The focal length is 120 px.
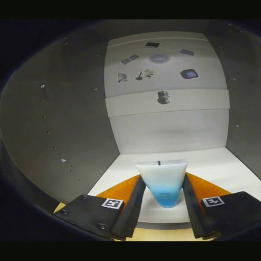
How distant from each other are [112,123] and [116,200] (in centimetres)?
32.3

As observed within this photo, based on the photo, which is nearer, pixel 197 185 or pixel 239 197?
pixel 239 197

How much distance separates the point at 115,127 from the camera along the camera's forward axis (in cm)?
38.9

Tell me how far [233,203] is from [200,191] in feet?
0.13

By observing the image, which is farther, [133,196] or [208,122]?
[208,122]

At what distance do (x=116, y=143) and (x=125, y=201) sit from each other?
325mm

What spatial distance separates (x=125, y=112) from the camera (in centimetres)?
36.3

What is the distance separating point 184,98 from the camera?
298 millimetres

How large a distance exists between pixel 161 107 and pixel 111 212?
1.031ft

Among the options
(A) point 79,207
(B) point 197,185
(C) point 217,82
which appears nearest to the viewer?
(A) point 79,207

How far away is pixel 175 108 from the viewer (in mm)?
312

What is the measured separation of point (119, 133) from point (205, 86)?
31.8 cm

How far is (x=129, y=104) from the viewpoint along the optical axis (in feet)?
1.16

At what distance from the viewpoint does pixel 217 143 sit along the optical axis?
295 mm

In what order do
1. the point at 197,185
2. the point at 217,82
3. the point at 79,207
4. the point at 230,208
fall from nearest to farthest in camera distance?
the point at 230,208
the point at 79,207
the point at 197,185
the point at 217,82

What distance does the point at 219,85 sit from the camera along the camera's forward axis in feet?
0.83

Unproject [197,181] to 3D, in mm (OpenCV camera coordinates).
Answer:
(67, 63, 100)

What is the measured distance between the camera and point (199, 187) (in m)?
0.09

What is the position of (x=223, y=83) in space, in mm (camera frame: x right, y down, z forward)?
(263, -169, 246)

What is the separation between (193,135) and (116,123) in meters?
0.24

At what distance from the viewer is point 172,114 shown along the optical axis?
32.1 cm

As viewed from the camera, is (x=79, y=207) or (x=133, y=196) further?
(x=133, y=196)

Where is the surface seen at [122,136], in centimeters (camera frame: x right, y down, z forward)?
(-2.6, 2.1, 39.1)
